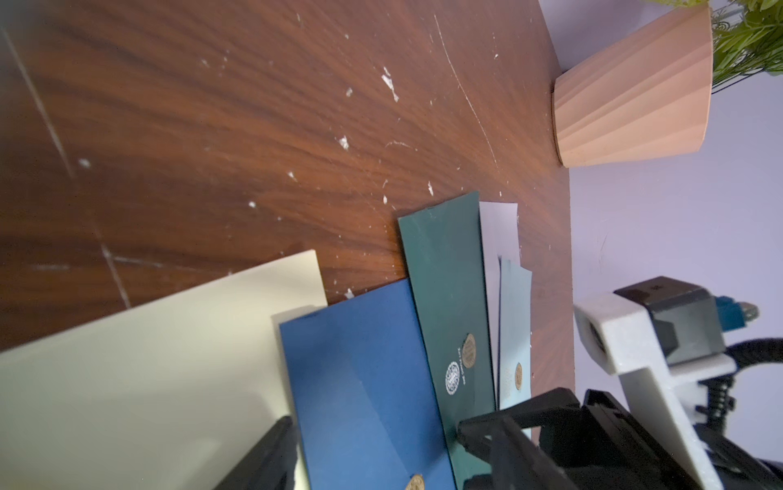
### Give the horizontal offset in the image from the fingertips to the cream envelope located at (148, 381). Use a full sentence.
Relative to the jaws, the side-to-side position of the cream envelope located at (148, 381) is 6.4 cm left.

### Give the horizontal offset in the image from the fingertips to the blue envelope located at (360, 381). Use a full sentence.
Relative to the jaws, the side-to-side position of the blue envelope located at (360, 381) is 1.5 cm left.

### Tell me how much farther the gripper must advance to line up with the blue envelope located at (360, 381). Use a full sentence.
The forward offset of the blue envelope located at (360, 381) from the gripper's fingertips along the gripper's pointing direction is 2.8 cm.

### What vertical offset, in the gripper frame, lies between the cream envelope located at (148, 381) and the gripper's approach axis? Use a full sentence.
The up/down offset of the cream envelope located at (148, 381) from the tool axis, in the gripper's frame, is 3.1 cm up.

